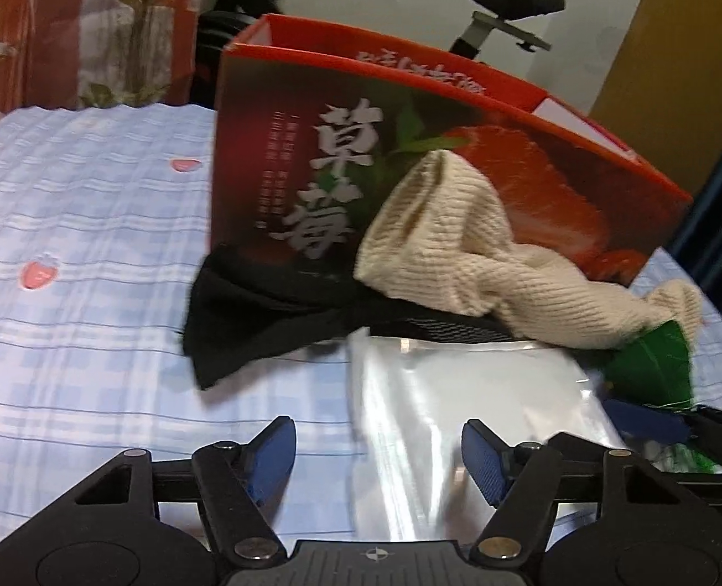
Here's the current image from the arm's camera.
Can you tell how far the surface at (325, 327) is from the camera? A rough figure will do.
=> ~19 centimetres.
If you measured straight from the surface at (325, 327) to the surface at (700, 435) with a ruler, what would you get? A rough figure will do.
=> ~21 centimetres.
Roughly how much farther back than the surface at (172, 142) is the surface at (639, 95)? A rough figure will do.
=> ~22 centimetres.
